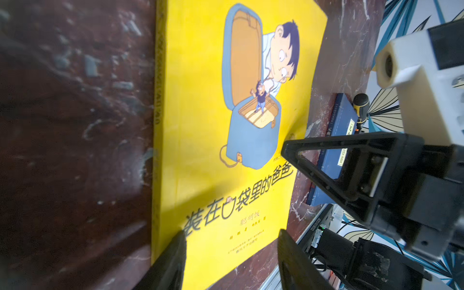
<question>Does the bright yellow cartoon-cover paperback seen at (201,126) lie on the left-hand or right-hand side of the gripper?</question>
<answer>left</answer>
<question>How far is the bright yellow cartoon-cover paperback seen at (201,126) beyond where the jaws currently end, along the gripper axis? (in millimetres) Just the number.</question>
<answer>26</answer>
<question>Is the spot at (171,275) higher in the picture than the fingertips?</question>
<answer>no</answer>
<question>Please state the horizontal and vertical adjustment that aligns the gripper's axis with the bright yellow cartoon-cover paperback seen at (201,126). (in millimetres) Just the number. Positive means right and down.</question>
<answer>(-18, -54)</answer>
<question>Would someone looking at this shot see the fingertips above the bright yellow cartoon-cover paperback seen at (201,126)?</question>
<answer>no</answer>
